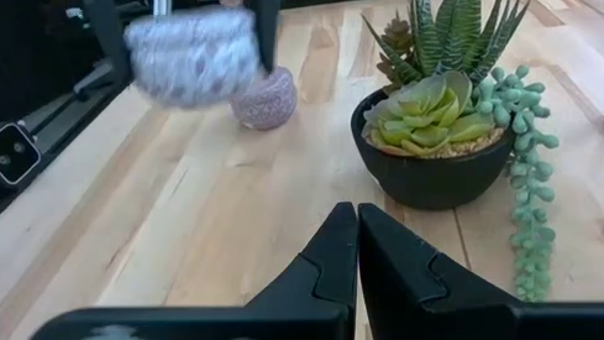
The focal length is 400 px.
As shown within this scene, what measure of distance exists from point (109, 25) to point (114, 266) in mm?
166

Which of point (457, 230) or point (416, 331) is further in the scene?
point (457, 230)

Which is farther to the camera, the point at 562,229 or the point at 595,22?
the point at 595,22

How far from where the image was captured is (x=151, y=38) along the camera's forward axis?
0.581 feet

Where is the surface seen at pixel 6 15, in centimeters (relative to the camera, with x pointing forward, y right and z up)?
(227.9, -162.8, 85.4)

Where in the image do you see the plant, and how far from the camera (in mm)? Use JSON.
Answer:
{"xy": [439, 139], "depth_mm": 212}

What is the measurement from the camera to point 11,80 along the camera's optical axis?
2329mm

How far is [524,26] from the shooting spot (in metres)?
0.45

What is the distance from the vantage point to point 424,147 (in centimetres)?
21.7

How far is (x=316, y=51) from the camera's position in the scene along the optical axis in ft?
1.65

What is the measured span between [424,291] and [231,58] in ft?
0.49

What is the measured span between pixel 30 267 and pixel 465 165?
0.30m

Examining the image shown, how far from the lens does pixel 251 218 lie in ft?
0.95

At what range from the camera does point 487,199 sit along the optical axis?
257mm

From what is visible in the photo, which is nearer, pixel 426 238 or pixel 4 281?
pixel 426 238

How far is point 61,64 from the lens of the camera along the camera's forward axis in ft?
8.48

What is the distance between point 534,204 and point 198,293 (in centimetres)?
20.3

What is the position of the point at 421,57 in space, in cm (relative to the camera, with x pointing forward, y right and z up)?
(24.4, 7.5, 7.0)
